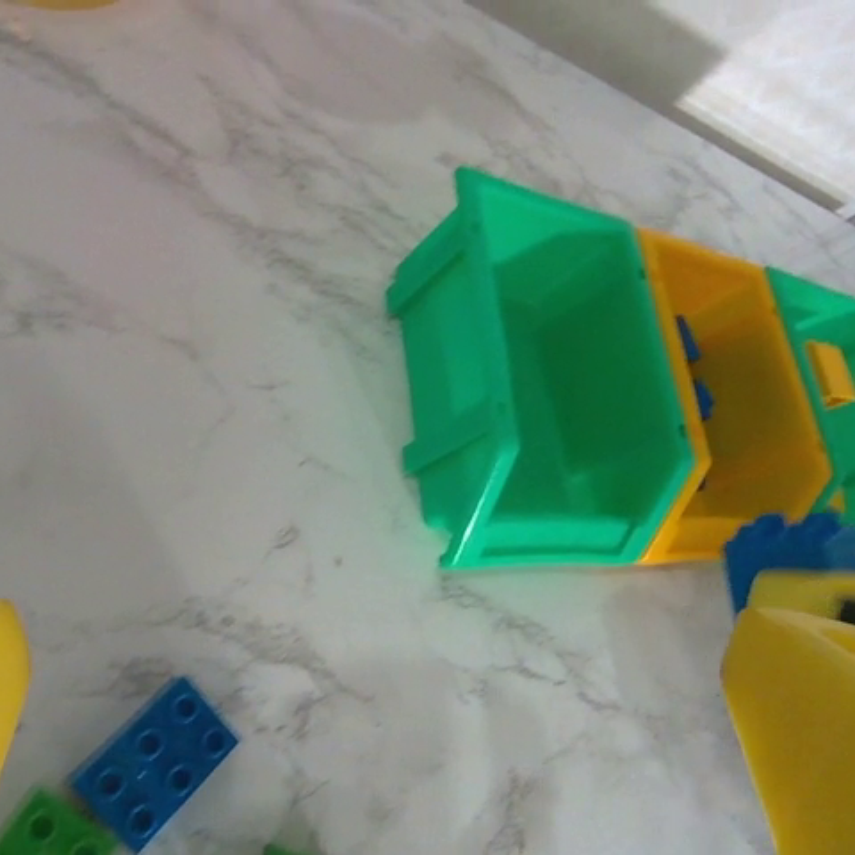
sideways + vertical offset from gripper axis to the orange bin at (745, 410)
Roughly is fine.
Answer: To line the gripper up with the orange bin at (745, 410) in its own frame, it should move 230 millimeters to the right and 134 millimeters down.
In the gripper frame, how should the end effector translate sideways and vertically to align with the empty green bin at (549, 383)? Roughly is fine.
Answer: Move the gripper 102 millimeters to the right and 111 millimeters down.
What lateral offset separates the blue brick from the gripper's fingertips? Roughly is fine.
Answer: I'd say 74 millimeters to the left.
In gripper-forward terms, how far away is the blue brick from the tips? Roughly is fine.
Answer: 76 millimeters ahead.
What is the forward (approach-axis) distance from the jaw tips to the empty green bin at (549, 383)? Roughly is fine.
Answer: Roughly 308 millimeters ahead of the tips.
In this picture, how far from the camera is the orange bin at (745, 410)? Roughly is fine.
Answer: Looks like 435 millimeters.
